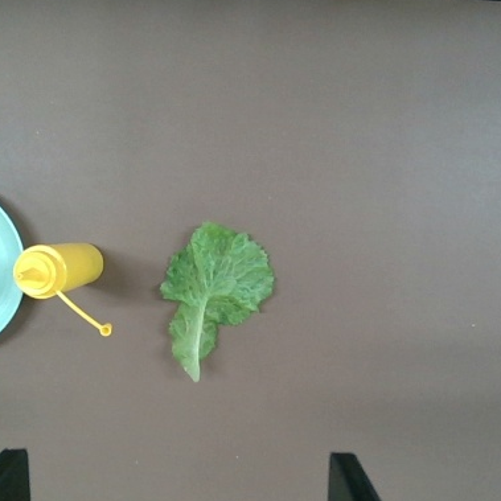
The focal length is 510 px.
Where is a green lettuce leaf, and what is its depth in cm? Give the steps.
Location: (218, 279)
Edge pixels: (171, 334), (252, 240)
Span in the image = √((252 − 171)² + (334 − 240)²) = 124 px
True span ≈ 14.0 cm
Depth = focal length × true span ÷ span in the image = 510 × 14.0 ÷ 124 = 57.6 cm
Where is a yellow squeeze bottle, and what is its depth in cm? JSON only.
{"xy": [48, 270], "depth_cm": 44.0}
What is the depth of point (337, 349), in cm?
59.4
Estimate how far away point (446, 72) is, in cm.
56.0
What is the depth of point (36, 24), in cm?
56.6
